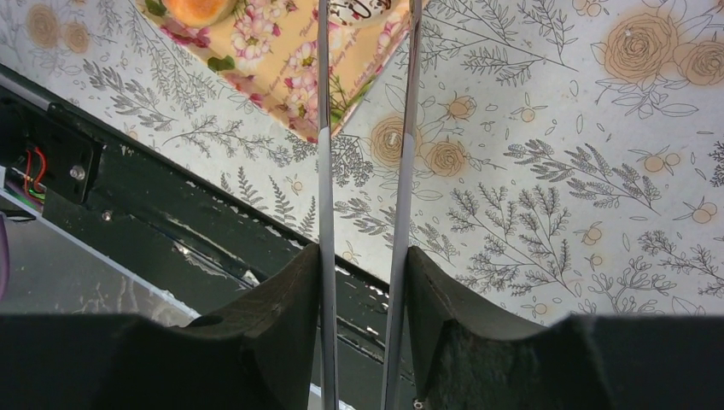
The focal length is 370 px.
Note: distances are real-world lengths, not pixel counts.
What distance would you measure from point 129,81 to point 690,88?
441 mm

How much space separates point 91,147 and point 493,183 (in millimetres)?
369

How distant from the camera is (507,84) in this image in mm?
261

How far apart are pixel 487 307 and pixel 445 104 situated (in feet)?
0.710

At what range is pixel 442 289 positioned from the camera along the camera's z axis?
9.6 centimetres

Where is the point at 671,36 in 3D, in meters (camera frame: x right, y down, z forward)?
(0.195, -0.110, 0.233)

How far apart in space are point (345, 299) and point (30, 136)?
0.350 m

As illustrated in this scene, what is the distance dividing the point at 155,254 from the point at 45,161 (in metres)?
0.147

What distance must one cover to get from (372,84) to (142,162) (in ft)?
0.770

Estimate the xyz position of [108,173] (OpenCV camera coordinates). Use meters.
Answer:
(-0.256, -0.035, 0.363)

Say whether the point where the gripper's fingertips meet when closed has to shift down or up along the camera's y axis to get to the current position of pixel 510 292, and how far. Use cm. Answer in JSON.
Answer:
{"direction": "down", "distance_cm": 4.7}

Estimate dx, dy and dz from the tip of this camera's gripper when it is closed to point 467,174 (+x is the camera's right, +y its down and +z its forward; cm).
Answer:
(7.8, -4.4, 13.1)

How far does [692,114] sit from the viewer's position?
238 mm

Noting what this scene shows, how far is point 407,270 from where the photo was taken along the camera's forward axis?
0.431 feet

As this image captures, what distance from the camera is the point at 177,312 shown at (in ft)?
1.221

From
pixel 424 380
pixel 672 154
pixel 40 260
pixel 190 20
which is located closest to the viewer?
pixel 424 380

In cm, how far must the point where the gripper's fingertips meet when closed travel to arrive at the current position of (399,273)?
2.1

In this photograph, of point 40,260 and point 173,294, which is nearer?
point 173,294

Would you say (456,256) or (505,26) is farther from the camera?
(456,256)

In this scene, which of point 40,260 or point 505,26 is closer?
point 505,26

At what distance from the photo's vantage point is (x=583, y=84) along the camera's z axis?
24.9 centimetres

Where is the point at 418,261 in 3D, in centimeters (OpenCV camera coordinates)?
(1.7, 1.7, 12.1)

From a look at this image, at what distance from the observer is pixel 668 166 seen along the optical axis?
0.809 feet

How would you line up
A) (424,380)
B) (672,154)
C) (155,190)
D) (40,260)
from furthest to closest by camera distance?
(40,260) → (155,190) → (672,154) → (424,380)

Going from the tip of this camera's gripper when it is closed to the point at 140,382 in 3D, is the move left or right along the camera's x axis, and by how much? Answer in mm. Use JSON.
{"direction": "left", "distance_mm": 21}

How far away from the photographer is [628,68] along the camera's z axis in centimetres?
24.1

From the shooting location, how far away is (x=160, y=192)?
0.352 meters
